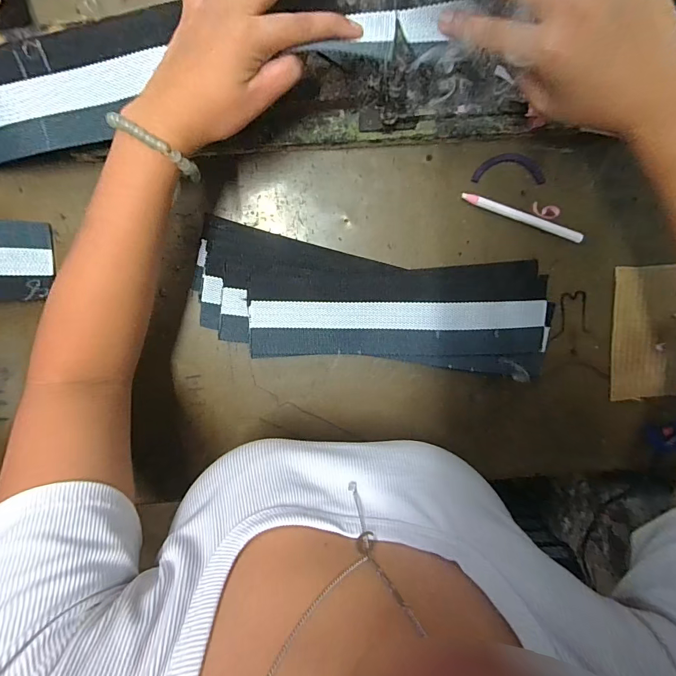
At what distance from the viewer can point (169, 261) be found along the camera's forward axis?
1.231ft

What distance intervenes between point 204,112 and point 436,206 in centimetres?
21.7

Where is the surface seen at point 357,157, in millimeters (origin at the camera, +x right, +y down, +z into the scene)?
(18, -169, 366)

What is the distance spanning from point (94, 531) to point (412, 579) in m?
0.18

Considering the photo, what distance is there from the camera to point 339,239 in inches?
14.83

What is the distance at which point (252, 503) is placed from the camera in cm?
25.2

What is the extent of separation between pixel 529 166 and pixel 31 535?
1.515ft

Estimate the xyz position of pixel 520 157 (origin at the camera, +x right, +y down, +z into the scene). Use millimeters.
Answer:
(171, -170, 367)

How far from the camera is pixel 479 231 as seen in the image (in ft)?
1.23

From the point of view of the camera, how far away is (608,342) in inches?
15.49

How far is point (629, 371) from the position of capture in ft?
1.30

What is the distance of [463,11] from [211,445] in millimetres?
419

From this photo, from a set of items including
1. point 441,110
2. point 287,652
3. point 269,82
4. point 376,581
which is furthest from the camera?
point 441,110

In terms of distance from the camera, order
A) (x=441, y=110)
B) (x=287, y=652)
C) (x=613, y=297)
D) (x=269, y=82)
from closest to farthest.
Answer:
(x=287, y=652)
(x=269, y=82)
(x=441, y=110)
(x=613, y=297)

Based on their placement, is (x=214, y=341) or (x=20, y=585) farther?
(x=214, y=341)

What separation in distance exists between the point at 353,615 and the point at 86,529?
0.497ft

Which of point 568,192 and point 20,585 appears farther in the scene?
point 568,192

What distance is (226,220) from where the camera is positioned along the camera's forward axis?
0.37 metres

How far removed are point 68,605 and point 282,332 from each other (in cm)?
23.9

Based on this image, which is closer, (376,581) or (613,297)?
(376,581)

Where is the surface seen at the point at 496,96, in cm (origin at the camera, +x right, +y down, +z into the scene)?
(13.8, -21.0, 33.9)

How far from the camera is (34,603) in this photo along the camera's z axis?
0.592ft

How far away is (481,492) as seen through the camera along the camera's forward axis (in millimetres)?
291
